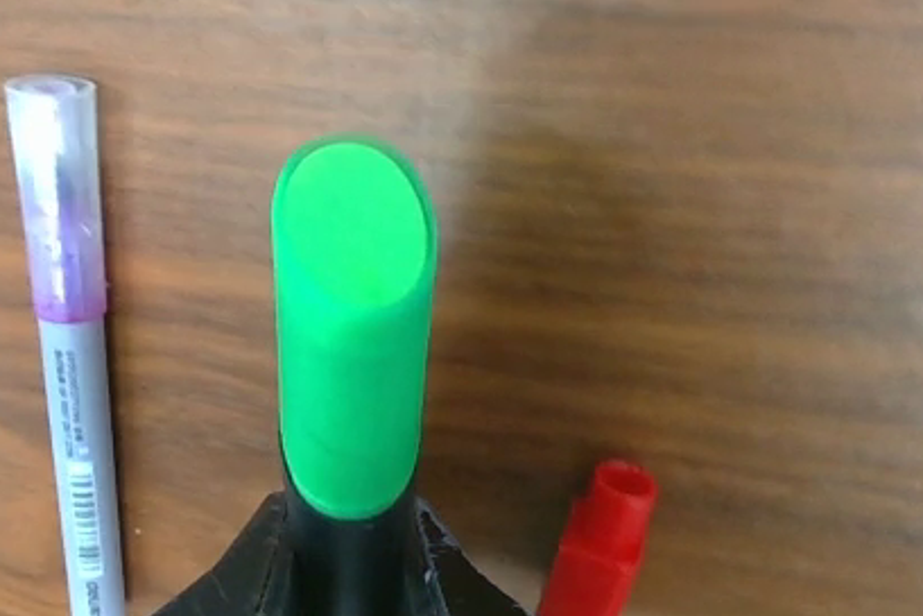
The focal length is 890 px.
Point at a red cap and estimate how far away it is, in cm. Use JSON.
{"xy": [596, 560], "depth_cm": 13.1}
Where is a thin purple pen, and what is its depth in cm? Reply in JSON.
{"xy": [73, 420], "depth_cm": 16.2}
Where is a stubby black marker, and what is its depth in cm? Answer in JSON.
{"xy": [354, 361], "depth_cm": 8.5}
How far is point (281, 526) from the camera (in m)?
0.124
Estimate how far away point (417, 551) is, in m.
0.115
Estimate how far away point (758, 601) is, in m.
0.137
